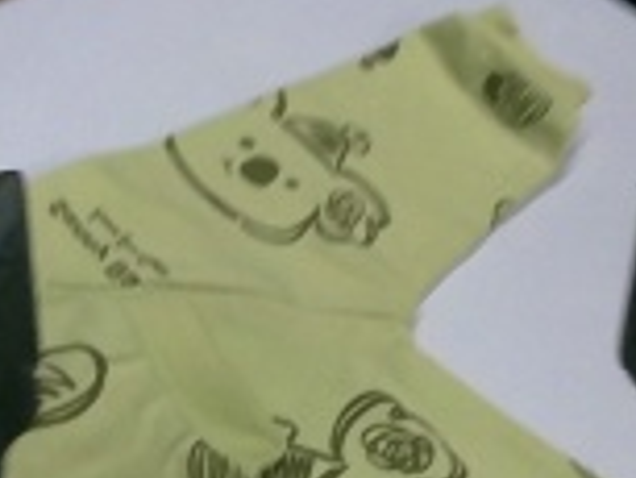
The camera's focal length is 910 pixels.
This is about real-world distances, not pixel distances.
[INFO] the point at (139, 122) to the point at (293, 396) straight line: 4.7 inches
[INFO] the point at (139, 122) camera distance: 12.8 inches
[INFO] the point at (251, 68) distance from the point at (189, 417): 6.5 inches
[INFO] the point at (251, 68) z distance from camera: 14.4 inches
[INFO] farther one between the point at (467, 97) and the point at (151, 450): the point at (467, 97)
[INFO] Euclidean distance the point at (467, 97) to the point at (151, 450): 8.6 inches
